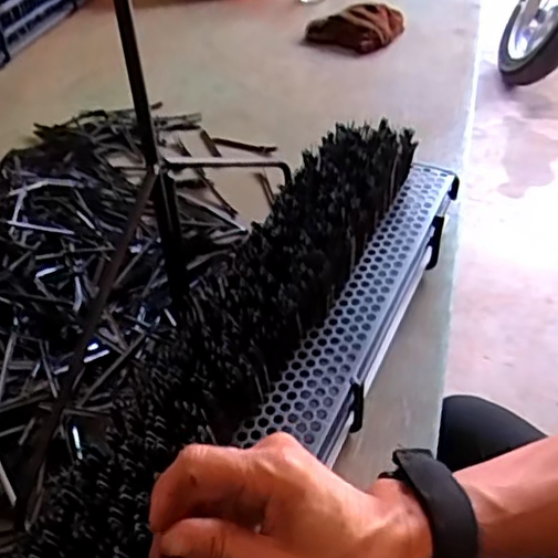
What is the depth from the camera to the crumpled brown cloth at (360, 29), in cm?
105.4
